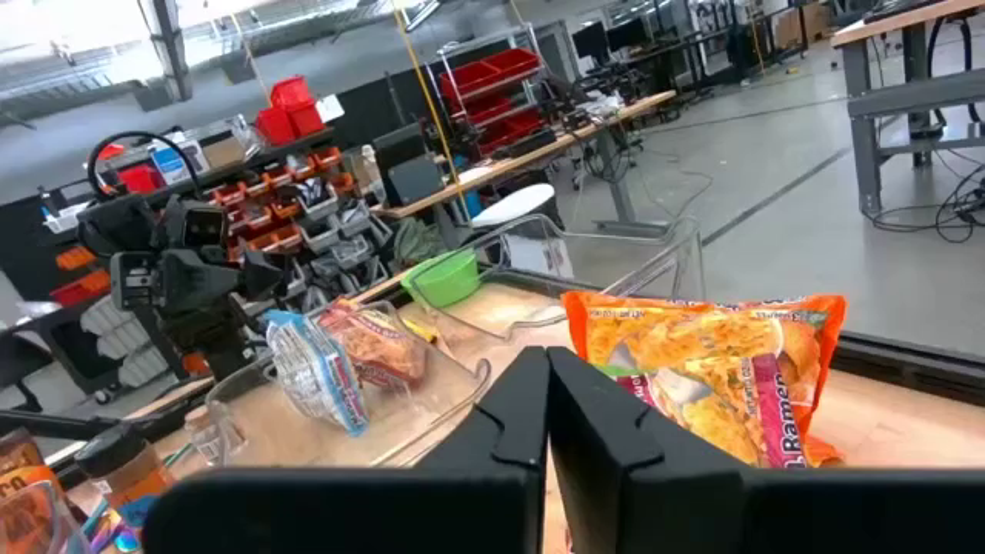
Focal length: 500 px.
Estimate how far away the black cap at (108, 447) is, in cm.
41.9
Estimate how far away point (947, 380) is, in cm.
28.3
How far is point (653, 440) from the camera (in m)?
0.064
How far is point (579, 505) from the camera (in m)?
0.078
